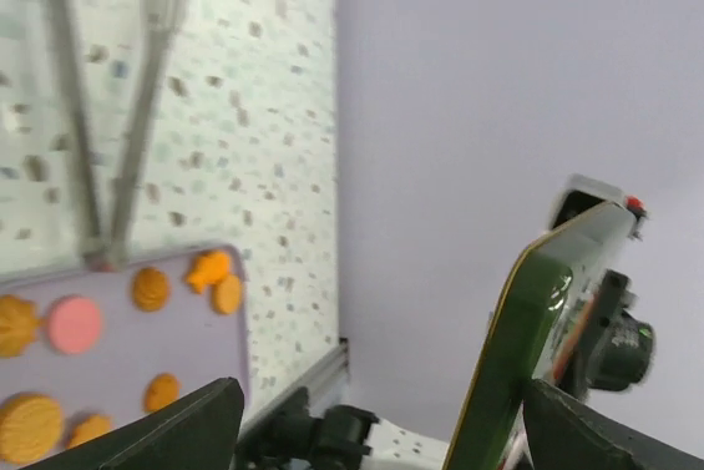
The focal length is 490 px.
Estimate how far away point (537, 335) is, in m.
0.134
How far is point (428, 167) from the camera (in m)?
0.862
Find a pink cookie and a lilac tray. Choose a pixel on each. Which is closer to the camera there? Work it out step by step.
Pink cookie: pixel (76, 317), depth ≈ 37.2 cm
Lilac tray: pixel (183, 339), depth ≈ 50.4 cm
Compare the depths: 37.2 < 50.4
Answer: pink cookie
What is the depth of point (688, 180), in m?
0.764
